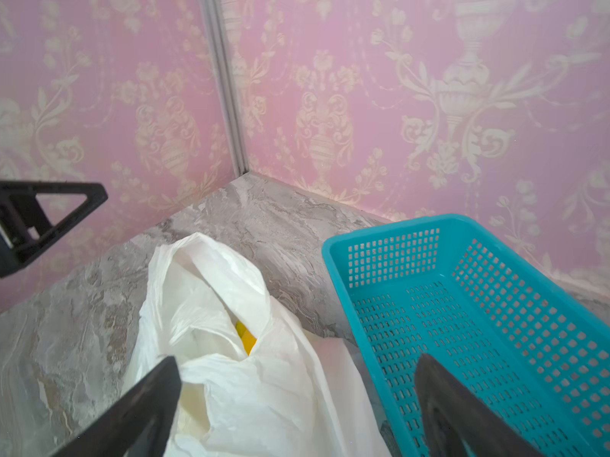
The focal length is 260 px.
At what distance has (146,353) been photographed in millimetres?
230

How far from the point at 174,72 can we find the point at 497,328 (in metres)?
0.828

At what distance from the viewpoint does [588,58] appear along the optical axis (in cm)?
34.0

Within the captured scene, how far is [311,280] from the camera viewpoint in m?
0.490

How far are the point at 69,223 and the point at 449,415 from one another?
311mm

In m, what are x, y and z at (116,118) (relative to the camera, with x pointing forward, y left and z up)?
(0.561, 0.428, 0.234)

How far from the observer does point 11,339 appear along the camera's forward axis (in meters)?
0.414

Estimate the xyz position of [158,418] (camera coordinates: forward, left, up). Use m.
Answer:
(0.082, 0.047, -0.057)

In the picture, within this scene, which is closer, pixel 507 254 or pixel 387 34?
pixel 507 254

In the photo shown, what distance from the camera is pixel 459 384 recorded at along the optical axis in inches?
3.11

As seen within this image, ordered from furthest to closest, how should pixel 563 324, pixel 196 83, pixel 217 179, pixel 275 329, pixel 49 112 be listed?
1. pixel 217 179
2. pixel 196 83
3. pixel 49 112
4. pixel 563 324
5. pixel 275 329

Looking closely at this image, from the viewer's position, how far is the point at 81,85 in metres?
0.495

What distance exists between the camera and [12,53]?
0.413m

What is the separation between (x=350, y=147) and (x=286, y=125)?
7.86 inches

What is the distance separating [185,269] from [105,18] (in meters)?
0.547

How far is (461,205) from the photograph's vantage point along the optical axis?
526mm

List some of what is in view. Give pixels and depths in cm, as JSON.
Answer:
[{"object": "bag", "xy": [223, 285], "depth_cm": 29.2}, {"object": "basket", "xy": [383, 229], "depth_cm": 42.8}, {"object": "fruit", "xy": [246, 340], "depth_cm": 28.4}]
